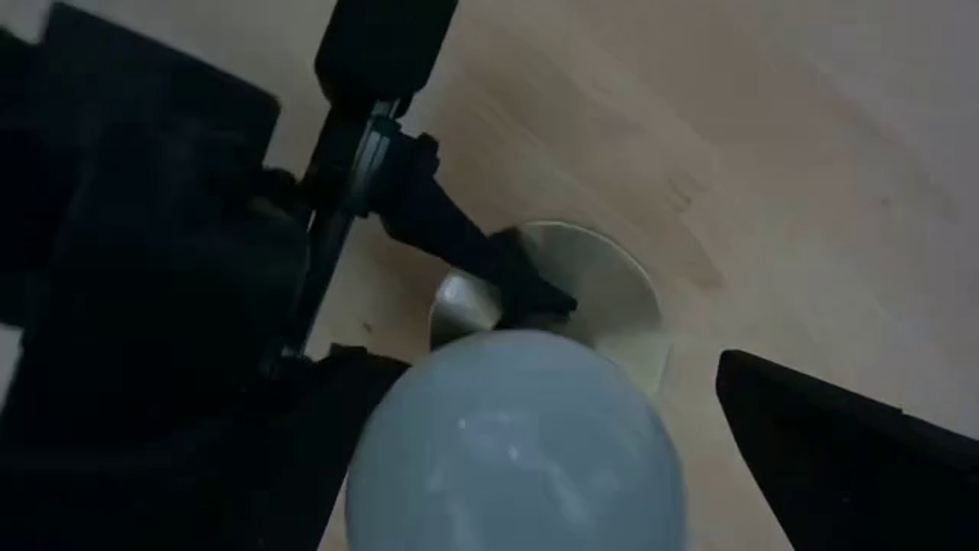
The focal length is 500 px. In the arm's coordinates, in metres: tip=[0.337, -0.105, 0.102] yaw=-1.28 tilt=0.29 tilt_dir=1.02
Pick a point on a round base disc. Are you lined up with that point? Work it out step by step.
Round base disc: at (583, 262)
Spot straight below the gripper: (541, 362)
Gap right in the picture ≈ 0.006 m
Gap up in the picture ≈ 0.011 m
Picture right, in the arm's axes = (cos(yaw), sin(yaw)) = (cos(-1.28), sin(-1.28)) = (0.287, -0.958)
Picture up, in the arm's axes = (-sin(yaw), cos(yaw)) = (0.958, 0.287)
Move = gap right × picture right + gap up × picture up = 0.006 × (0.287, -0.958) + 0.011 × (0.958, 0.287) = (0.012, -0.003) m
Target = tip + move = (0.337, -0.105) + (0.012, -0.003) = (0.349, -0.108) m
Length of the move = √(0.012² + (-0.003)²) = 0.012 m
Lined up (within 0.02 m)? 0.012 < 0.02, so yes
